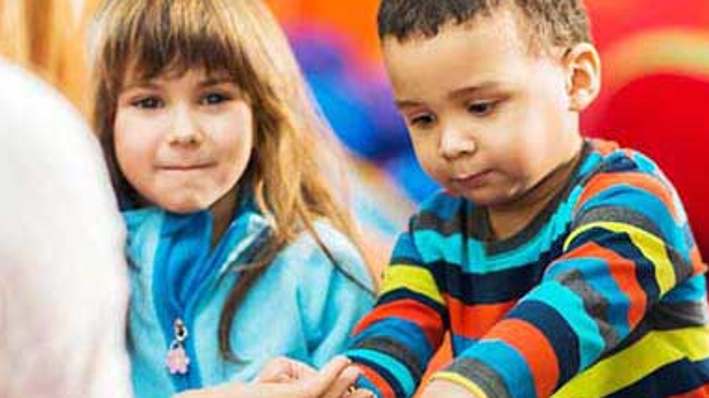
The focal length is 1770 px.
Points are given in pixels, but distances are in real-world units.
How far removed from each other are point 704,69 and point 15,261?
1414mm

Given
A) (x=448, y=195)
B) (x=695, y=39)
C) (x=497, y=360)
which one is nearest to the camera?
(x=497, y=360)

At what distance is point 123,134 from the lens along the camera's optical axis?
186cm

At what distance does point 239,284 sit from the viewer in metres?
1.81

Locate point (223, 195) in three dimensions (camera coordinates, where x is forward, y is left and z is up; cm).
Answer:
(187, 14, 0)

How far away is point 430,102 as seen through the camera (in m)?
1.68

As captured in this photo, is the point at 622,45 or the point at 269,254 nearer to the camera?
the point at 269,254

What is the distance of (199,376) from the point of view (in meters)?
1.80

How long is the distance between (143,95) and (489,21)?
0.39m

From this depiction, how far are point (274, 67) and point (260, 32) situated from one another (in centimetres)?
4

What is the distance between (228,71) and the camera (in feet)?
6.05

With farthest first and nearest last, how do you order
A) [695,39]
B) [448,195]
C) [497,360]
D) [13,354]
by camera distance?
1. [695,39]
2. [448,195]
3. [497,360]
4. [13,354]

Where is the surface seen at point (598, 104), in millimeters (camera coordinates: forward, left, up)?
(2284, -316, 122)

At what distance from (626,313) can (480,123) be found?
24 cm

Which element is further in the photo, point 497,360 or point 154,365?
point 154,365

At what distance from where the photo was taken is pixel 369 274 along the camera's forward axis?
1.86 m

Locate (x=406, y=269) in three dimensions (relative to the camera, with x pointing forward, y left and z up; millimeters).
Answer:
(1760, -51, -70)

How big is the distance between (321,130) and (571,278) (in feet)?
1.60

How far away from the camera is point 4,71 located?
38.2 inches

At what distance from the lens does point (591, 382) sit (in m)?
1.67

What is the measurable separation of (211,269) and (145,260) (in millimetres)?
73

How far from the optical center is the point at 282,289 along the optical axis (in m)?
1.81
